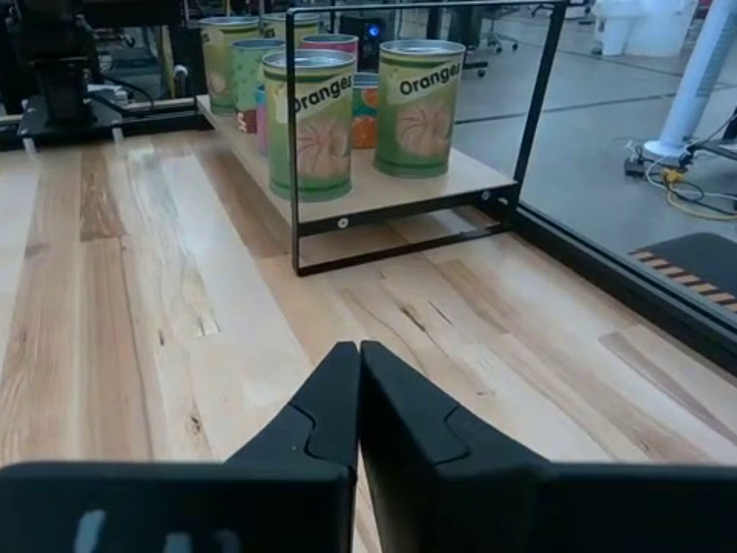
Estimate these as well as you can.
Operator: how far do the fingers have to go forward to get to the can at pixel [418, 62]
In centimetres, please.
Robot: The can at pixel [418, 62] is 32 centimetres ahead.
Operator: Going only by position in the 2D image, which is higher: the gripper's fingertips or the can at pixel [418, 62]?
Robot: In the 2D image, the can at pixel [418, 62] appears higher than the gripper's fingertips.
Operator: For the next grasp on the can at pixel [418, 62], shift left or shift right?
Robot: Right, judging by the image.
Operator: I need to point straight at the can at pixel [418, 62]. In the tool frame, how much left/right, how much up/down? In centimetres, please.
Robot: Go 7 centimetres right and 8 centimetres up.
